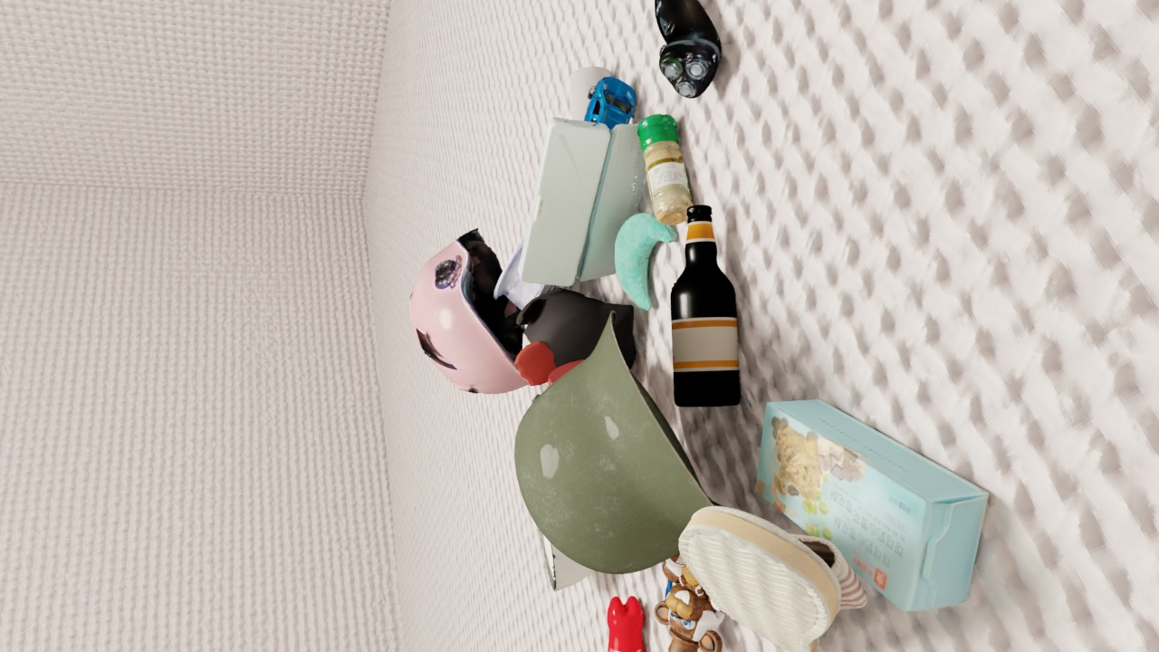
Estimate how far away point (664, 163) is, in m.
0.819
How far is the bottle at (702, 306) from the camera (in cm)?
75.2
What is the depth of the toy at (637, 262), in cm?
90.9
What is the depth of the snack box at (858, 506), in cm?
56.6
